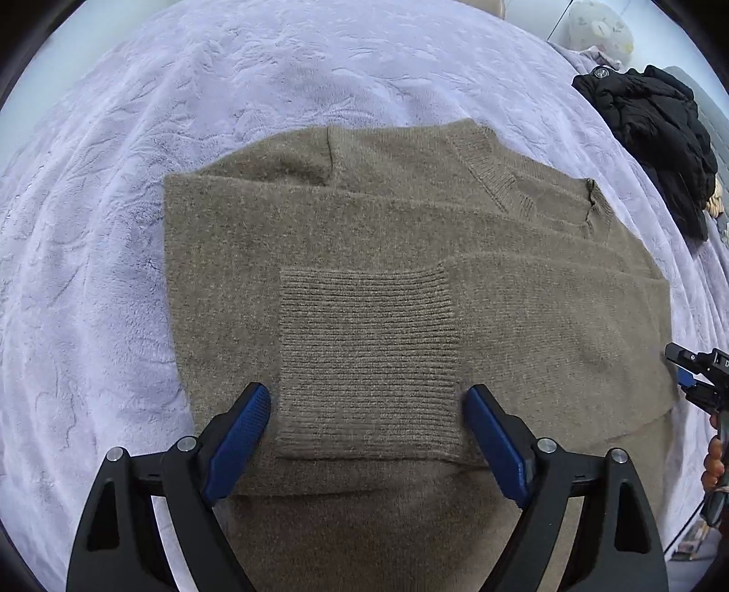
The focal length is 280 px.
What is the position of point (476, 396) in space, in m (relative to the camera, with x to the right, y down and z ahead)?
(0.043, 0.034, 0.098)

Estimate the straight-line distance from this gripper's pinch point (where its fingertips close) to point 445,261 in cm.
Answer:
7.0

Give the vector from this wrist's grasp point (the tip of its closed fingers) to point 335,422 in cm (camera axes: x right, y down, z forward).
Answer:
(-1.2, 0.9, -2.9)

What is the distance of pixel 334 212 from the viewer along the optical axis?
12.6 centimetres

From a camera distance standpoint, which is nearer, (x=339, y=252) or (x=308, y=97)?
(x=339, y=252)

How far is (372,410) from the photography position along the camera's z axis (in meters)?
0.107

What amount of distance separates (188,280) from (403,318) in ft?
0.314

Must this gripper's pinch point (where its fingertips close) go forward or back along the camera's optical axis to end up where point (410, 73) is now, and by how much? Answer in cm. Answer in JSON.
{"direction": "forward", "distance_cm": 6.0}

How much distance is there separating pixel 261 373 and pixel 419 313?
71mm

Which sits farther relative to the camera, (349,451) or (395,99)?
(395,99)

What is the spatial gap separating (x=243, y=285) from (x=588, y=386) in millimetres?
211

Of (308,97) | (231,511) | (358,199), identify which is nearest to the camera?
(231,511)

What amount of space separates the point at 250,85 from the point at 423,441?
264 mm

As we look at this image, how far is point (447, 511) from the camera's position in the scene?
3.90 inches

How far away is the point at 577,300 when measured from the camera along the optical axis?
0.152m

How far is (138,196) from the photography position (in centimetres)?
10.8

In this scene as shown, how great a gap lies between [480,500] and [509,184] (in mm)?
185

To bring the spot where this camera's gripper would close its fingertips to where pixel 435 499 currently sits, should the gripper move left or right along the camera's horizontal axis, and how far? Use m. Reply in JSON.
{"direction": "right", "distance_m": 0.031}

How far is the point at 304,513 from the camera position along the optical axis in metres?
0.092

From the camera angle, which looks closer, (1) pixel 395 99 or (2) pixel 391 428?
(2) pixel 391 428

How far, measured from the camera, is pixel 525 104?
0.714 ft

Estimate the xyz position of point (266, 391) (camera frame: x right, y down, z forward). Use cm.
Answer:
(-3.8, 3.1, 9.8)

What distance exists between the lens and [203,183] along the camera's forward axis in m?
0.114

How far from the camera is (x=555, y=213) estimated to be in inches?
6.56

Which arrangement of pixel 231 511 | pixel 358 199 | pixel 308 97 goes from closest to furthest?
pixel 231 511, pixel 358 199, pixel 308 97

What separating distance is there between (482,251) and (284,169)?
11.3 centimetres

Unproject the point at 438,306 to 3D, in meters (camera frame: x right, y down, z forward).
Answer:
(0.033, -0.001, 0.125)
